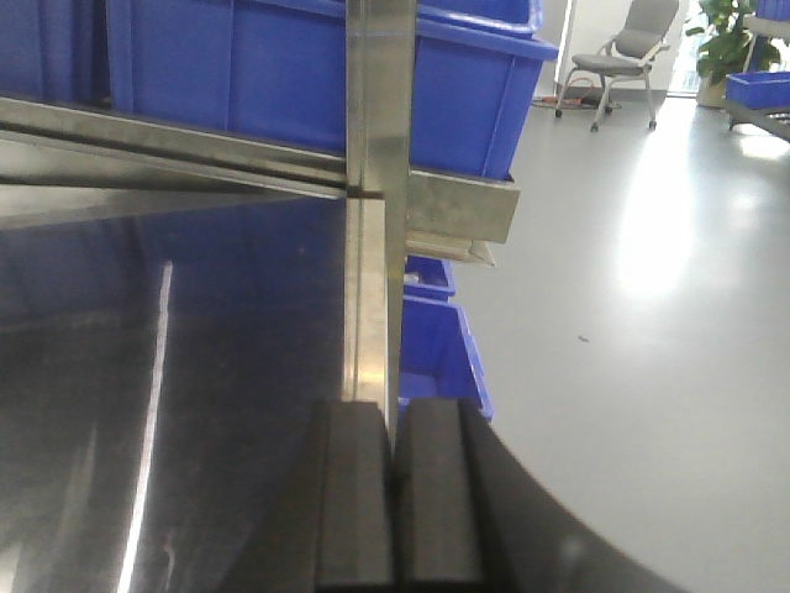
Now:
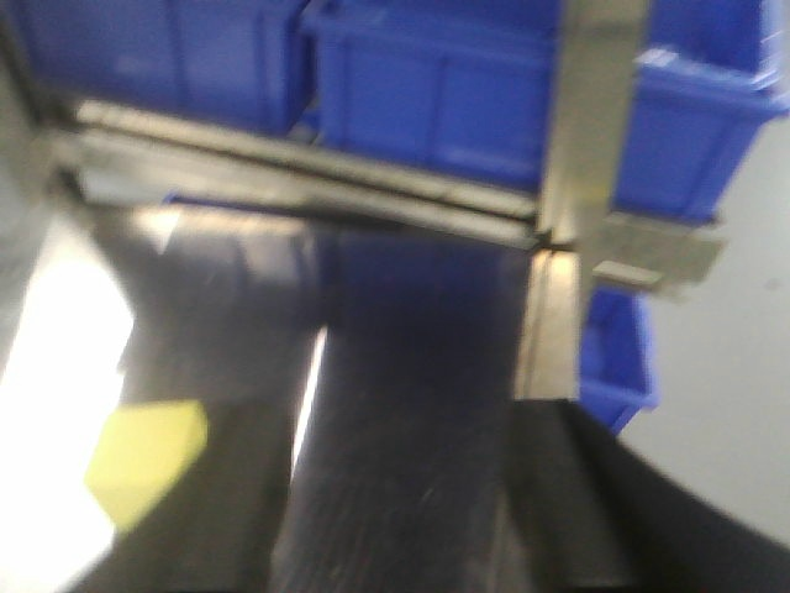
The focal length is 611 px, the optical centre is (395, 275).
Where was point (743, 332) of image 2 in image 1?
[562, 377]
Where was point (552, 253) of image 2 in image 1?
[363, 201]
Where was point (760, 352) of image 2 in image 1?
[580, 392]
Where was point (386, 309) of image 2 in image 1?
[180, 237]
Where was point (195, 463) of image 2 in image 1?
on the gripper
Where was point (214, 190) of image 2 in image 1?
out of view
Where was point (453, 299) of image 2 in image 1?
[256, 229]
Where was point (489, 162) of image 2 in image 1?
[289, 124]
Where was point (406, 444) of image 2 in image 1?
[198, 325]
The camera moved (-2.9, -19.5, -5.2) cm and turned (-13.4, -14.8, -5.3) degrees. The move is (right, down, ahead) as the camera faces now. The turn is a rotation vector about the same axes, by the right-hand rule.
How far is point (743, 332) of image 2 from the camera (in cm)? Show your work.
In image 1: (562, 377)
Lens distortion: small
Corrected for the turn = (562, 377) rotated by (13.4, 14.8, 5.3) degrees = (740, 260)
Shift in y = 260 − 332 = -72 px
Pixels from centre = 260 − 275 = -15 px
Depth = (focal length × move down − pixels from centre × move ahead) ÷ shift = (611 × (-19.5) − (-15) × (-5.2)) ÷ (-72) = (-11914.5 − 78) ÷ (-72) = -11992.5 ÷ (-72) = 166.6 cm
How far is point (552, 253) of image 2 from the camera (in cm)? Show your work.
In image 1: (363, 201)
Lens distortion: small
Corrected for the turn = (363, 201) rotated by (13.4, 14.8, 5.3) degrees = (541, 50)
Shift in y = 50 − 253 = -203 px
Pixels from centre = 50 − 275 = -225 px
Depth = (focal length × move down − pixels from centre × move ahead) ÷ shift = (611 × (-19.5) − (-225) × (-5.2)) ÷ (-203) = (-11914.5 − 1170) ÷ (-203) = -13084.5 ÷ (-203) = 64.5 cm
